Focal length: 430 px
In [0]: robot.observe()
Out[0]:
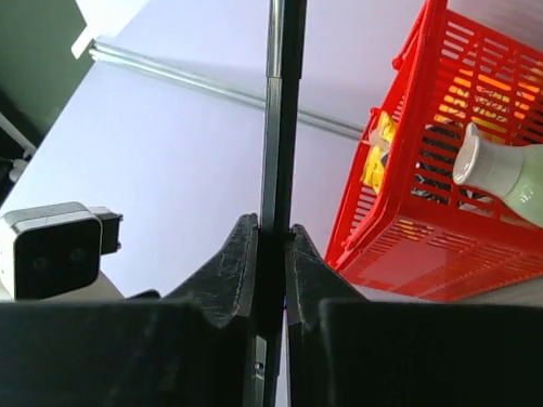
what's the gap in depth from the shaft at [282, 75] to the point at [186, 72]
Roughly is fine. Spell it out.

Eighty-seven centimetres.

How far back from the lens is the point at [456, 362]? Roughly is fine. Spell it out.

Three centimetres.

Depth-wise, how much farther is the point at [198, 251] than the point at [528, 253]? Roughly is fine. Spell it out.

Forty-five centimetres.

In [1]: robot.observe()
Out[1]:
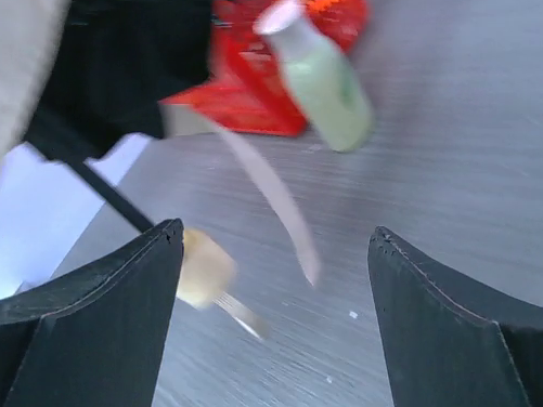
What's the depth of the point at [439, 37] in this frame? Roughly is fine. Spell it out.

Fifty-four centimetres.

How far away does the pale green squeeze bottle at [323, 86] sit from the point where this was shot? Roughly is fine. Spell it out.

Forty-five centimetres.

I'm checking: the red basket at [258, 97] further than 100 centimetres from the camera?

No.

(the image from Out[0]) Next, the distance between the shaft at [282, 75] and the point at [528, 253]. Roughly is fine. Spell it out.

Forty-three centimetres.

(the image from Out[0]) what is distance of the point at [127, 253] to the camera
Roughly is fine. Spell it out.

Eighty-eight centimetres.

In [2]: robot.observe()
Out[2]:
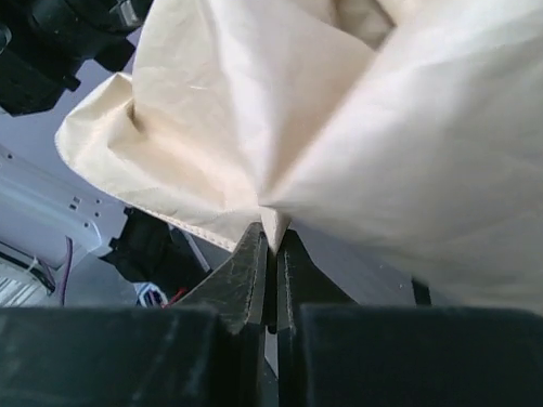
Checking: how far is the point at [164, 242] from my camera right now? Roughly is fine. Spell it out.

Sixty-one centimetres.

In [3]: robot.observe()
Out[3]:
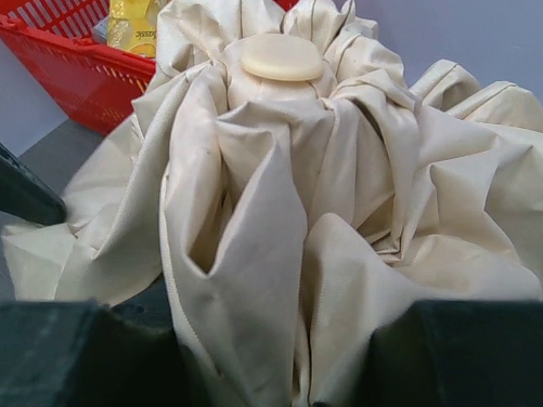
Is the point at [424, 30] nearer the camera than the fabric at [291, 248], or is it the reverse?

The fabric at [291, 248].

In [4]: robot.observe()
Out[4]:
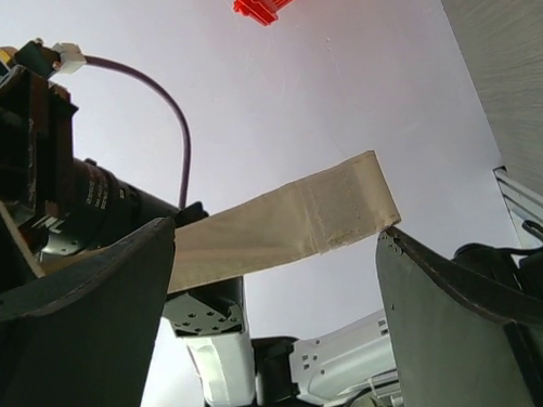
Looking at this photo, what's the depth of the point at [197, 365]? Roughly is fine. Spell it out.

Forty-one centimetres.

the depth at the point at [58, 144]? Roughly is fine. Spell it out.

Twenty-two centimetres.

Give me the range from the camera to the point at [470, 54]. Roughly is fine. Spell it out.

Fifty-four centimetres.

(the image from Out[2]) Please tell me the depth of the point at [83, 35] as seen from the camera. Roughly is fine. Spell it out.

Twenty-four centimetres.

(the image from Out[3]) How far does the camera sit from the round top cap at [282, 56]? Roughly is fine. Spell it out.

Ten centimetres.

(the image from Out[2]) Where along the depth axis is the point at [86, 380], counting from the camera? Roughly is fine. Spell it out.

Three centimetres.

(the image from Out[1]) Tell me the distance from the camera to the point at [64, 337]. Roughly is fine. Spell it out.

Seven centimetres.

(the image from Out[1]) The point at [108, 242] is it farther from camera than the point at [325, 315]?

Yes.

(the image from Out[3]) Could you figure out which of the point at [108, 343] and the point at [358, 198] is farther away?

The point at [358, 198].

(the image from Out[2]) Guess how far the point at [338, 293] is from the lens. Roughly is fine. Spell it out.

Nine centimetres.

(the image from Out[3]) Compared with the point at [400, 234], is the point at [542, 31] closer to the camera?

No.

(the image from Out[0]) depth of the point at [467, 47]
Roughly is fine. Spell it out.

Fifty centimetres.

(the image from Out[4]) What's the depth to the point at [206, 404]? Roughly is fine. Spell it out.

Forty-seven centimetres.

